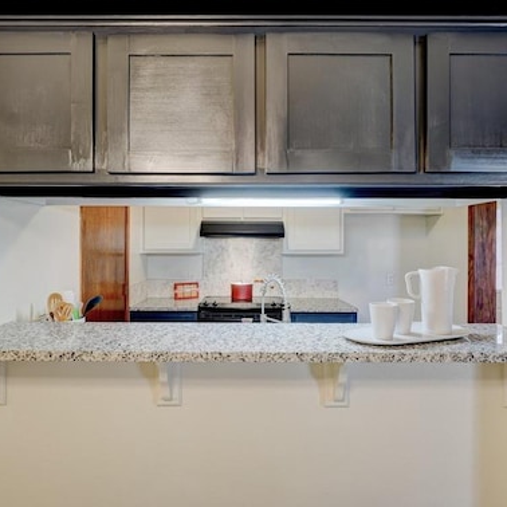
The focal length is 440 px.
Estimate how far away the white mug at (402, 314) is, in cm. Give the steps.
Endpoints: (401, 297), (401, 335)
Real span ≈ 11.6 cm
Span in the image = 335 - 297 = 38 px
Distance = focal length · real span / span in the image = 440 · 11.6 / 38 = 134.3 cm
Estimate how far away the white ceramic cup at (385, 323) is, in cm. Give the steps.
Endpoints: (383, 301), (383, 340)
Real span ≈ 11.8 cm
Span in the image = 340 - 301 = 39 px
Distance = focal length · real span / span in the image = 440 · 11.8 / 39 = 133.1 cm
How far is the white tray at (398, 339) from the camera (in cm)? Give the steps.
Endpoints: (345, 338), (466, 329)
Real span ≈ 37.0 cm
Span in the image = √((466 - 345)² + (338 - 329)²) = 121 px
Distance = focal length · real span / span in the image = 440 · 37.0 / 121 = 134.5 cm
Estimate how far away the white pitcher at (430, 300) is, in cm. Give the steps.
Endpoints: (435, 266), (435, 335)
Real span ≈ 21.1 cm
Span in the image = 335 - 266 = 69 px
Distance = focal length · real span / span in the image = 440 · 21.1 / 69 = 134.6 cm
